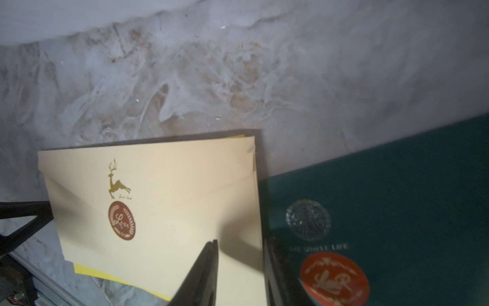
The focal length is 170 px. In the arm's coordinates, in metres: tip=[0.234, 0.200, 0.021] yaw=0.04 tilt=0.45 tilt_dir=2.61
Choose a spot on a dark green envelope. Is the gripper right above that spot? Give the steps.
Dark green envelope: pixel (397, 198)
Where the gripper would land: (242, 248)
Offset right in the image ≈ 0.065 m
Offset up in the image ≈ 0.037 m
Image right, in the arm's axes = (cos(yaw), sin(yaw)) = (cos(0.04), sin(0.04)) = (0.999, 0.040)
Image up, in the arm's axes = (-sin(yaw), cos(yaw)) = (-0.040, 0.999)
Move = offset right · image right + offset up · image up = 0.065 · (0.999, 0.040) + 0.037 · (-0.040, 0.999) = (0.063, 0.040) m
New position = tip + move = (0.234, 0.200) + (0.063, 0.040) = (0.297, 0.240) m
Length of the move = √(0.063² + 0.040²) = 0.075 m
Lined up (within 0.02 m)? 0.075 ≥ 0.02, so no
